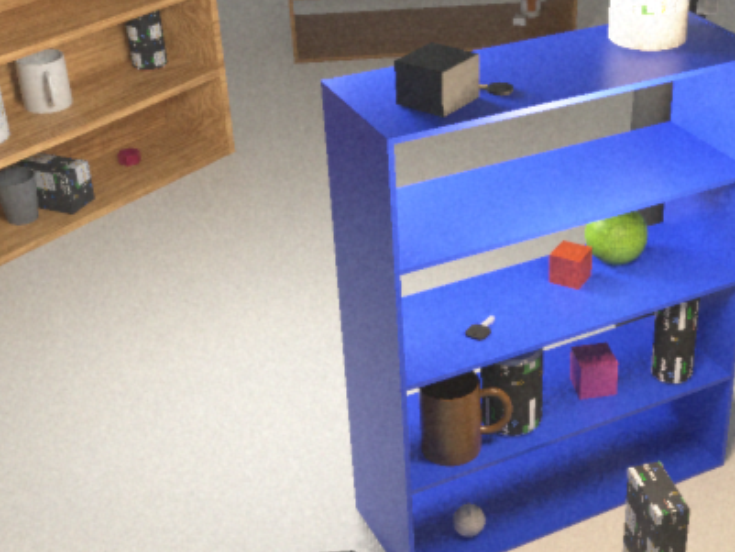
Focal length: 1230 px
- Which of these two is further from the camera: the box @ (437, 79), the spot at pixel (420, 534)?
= spot at pixel (420, 534)
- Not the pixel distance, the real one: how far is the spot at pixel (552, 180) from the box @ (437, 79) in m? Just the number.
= 0.26
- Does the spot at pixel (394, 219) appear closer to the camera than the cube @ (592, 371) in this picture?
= Yes.
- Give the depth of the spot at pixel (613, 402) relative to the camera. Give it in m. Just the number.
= 1.50
